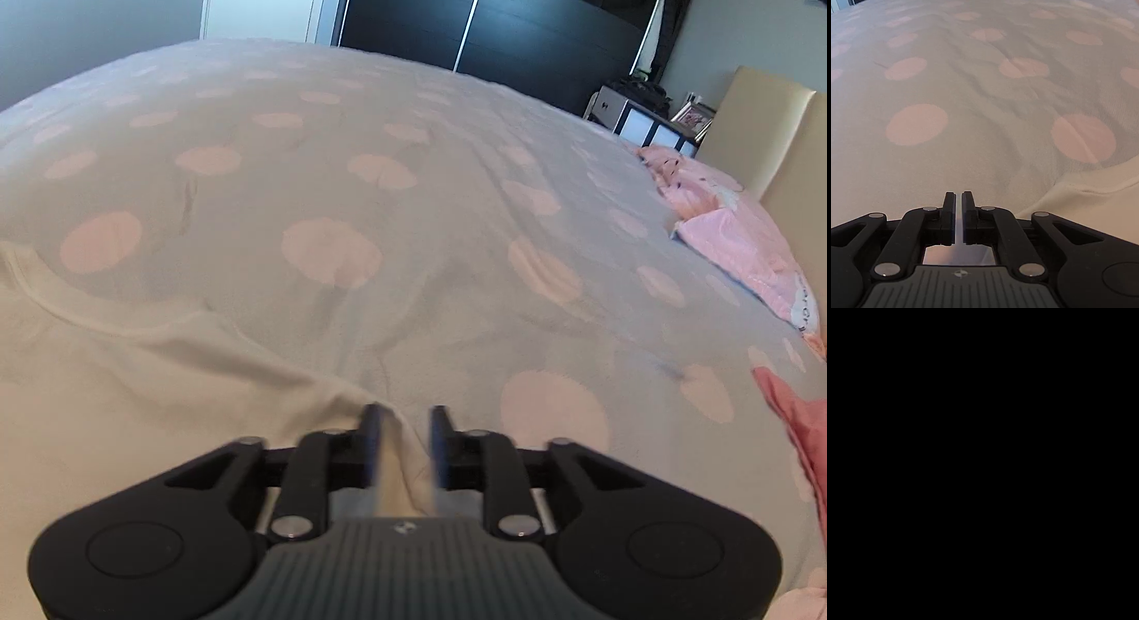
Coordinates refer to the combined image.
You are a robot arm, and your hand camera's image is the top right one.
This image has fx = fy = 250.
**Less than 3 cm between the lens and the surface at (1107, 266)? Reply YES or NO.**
NO

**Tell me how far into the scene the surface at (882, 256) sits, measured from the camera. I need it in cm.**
6 cm

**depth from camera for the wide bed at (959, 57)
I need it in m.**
0.37 m

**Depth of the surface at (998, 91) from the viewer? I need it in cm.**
30 cm

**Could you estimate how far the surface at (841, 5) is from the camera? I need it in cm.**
151 cm

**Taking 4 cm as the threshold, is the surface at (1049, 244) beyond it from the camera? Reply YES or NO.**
YES

